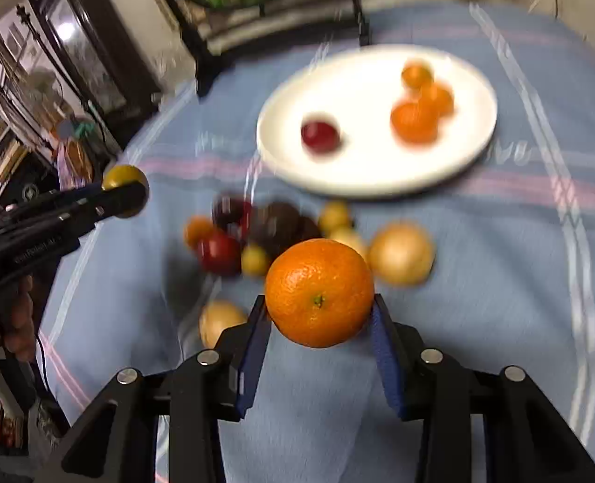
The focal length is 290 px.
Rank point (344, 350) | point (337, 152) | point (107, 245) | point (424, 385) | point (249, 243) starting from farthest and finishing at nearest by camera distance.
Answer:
1. point (107, 245)
2. point (337, 152)
3. point (249, 243)
4. point (344, 350)
5. point (424, 385)

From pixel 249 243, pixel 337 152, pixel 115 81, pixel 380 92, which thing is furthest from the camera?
pixel 115 81

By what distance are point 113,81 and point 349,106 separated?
1.611m

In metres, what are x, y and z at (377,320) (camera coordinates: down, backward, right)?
(0.030, -0.101, 0.029)

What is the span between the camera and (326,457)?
0.482 ft

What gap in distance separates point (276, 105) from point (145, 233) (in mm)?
232

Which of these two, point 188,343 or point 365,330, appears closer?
point 365,330

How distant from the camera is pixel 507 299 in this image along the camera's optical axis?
6.00 inches

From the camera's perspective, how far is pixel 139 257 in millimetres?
319

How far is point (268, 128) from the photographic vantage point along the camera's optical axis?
30.4 cm

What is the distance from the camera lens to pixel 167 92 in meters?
1.373

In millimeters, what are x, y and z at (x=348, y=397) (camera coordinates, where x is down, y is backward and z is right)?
(102, -165, 31)

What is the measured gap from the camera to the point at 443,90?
22.7 centimetres

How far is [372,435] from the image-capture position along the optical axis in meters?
0.145

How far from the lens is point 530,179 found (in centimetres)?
18.0

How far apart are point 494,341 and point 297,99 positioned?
0.334m

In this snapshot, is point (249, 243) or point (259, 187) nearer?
point (249, 243)

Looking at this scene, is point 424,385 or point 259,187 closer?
point 424,385

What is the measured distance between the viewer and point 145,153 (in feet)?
1.498

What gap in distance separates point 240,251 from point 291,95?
0.217m

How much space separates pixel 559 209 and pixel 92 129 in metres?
2.261

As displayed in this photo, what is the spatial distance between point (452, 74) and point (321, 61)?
9.63 inches

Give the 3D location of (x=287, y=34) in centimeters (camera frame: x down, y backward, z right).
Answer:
(-38.8, -43.7, -2.7)
